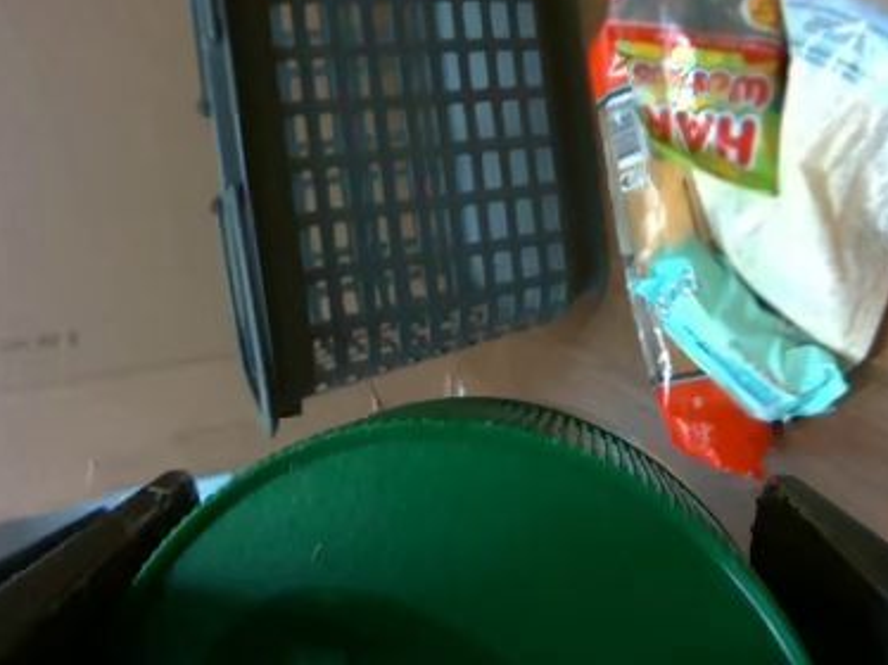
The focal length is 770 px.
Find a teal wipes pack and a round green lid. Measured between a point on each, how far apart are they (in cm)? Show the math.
Teal wipes pack: pixel (763, 359), depth ≈ 39.2 cm
Round green lid: pixel (464, 533), depth ≈ 7.1 cm
Difference across the image ≈ 15.2 cm
Depth difference = 39.2 - 7.1 = 32.1 cm
Total distance = √(difference across the image² + depth difference²) = √(15.2² + 32.1²) = 35.5 cm
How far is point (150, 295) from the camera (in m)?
0.896
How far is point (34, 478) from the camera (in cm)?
88.0
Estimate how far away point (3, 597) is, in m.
0.063
